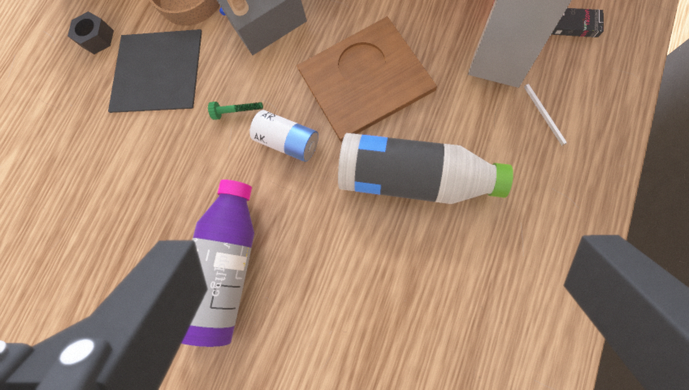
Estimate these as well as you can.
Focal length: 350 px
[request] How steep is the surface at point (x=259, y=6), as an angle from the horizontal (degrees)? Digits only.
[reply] 0
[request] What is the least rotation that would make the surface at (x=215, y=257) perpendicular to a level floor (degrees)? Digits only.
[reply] 71
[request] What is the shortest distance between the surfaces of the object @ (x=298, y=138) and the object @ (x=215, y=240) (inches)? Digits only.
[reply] 1.8
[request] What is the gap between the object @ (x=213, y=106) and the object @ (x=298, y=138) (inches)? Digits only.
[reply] 0.4
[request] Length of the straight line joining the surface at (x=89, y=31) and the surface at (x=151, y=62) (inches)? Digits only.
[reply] 3.9
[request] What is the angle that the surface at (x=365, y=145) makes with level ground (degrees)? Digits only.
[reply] 21
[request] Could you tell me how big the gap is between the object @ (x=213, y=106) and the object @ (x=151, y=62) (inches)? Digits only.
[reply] 1.1
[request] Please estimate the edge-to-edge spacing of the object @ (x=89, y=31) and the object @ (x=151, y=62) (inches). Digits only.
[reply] 0.5
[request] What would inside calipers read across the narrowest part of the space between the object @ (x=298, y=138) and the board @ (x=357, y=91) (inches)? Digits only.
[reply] 0.7
